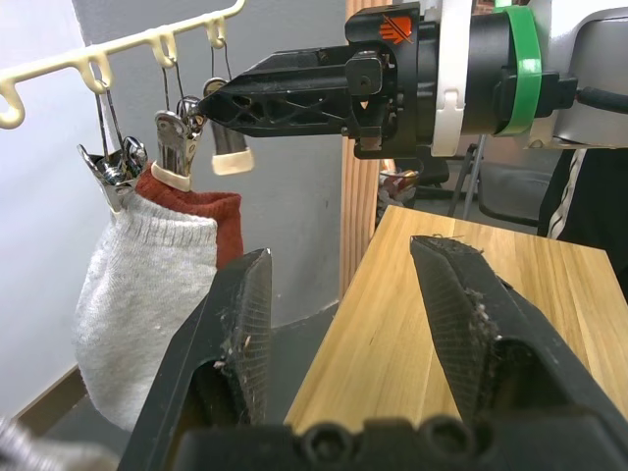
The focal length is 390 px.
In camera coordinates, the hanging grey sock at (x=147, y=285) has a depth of 188 millimeters.
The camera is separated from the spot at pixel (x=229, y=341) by 66 millimeters.
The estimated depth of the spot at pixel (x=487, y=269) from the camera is 77 millimeters.
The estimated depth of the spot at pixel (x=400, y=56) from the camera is 142 millimeters.
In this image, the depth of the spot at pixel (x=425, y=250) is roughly 95 millimeters.
